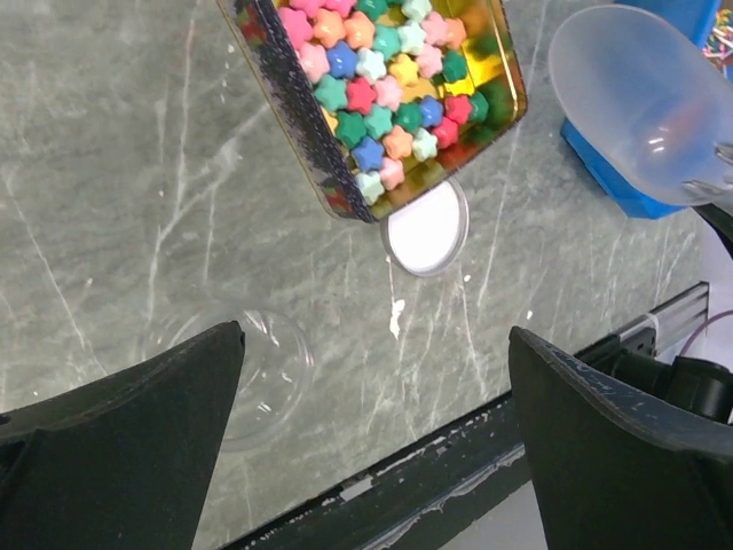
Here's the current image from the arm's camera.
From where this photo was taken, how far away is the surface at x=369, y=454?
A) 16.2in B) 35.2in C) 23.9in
A) 16.2in
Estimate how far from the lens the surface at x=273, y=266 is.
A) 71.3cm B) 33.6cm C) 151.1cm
B) 33.6cm
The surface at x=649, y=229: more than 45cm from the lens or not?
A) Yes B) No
A) Yes
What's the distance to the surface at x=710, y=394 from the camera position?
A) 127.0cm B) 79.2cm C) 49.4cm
C) 49.4cm
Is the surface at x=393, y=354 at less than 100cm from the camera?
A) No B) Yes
B) Yes
